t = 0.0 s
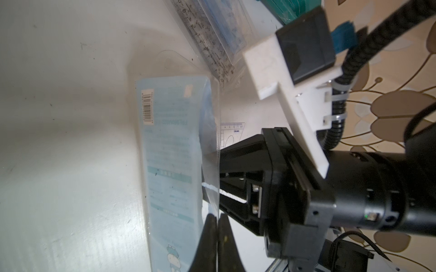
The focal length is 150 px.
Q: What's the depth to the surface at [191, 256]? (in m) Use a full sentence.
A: The surface at [191, 256] has a depth from the camera of 0.149 meters.
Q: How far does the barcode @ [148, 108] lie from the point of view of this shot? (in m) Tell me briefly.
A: Measured from the camera, the barcode @ [148, 108] is 0.145 meters away.
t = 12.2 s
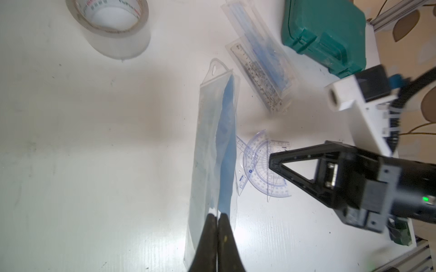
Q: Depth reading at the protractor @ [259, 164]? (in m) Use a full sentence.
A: In camera coordinates, the protractor @ [259, 164] has a depth of 0.304 meters.
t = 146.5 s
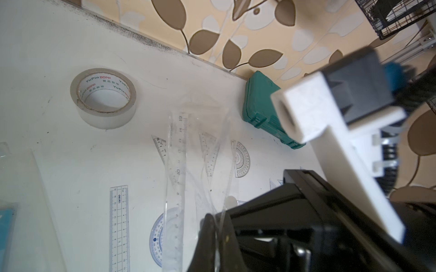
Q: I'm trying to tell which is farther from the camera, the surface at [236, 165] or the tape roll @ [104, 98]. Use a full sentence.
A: As for the surface at [236, 165] and the tape roll @ [104, 98], the farther away is the surface at [236, 165].
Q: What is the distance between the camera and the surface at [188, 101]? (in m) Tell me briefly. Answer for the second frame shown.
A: The depth of the surface at [188, 101] is 0.273 meters.
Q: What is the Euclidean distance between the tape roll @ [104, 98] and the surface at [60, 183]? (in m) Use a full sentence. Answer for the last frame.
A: The Euclidean distance from the tape roll @ [104, 98] to the surface at [60, 183] measures 0.161 meters.
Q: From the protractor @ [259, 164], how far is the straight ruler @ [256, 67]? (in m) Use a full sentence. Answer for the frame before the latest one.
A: The straight-line distance between the protractor @ [259, 164] and the straight ruler @ [256, 67] is 0.198 meters.
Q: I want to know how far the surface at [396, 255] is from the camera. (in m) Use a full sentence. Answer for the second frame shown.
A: Along the camera's viewing axis, the surface at [396, 255] is 0.421 meters out.
